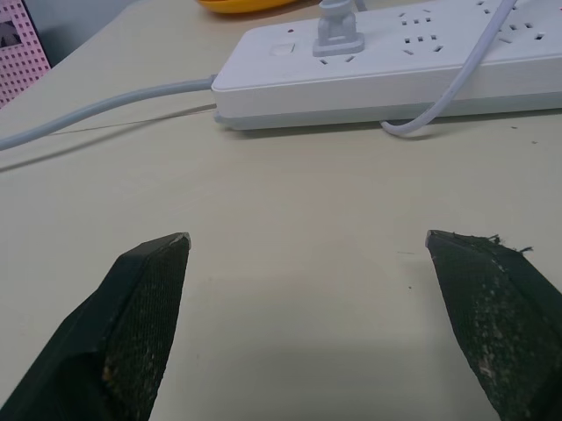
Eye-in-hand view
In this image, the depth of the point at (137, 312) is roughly 66 millimetres.
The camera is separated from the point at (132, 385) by 63 millimetres.
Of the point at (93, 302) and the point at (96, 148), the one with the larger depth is the point at (96, 148).
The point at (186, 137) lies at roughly 228 millimetres from the camera.
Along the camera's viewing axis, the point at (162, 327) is 78 millimetres out.
